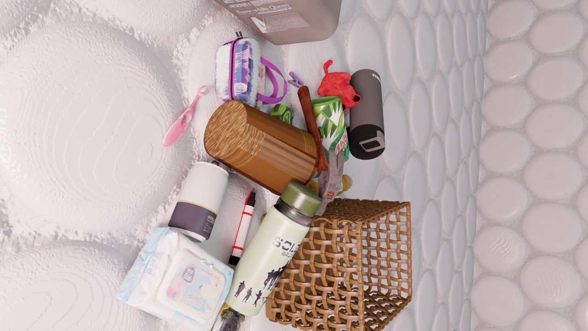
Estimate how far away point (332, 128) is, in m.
0.91
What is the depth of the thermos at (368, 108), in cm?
104.5
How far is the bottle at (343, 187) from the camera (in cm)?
96.8
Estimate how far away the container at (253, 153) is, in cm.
73.0
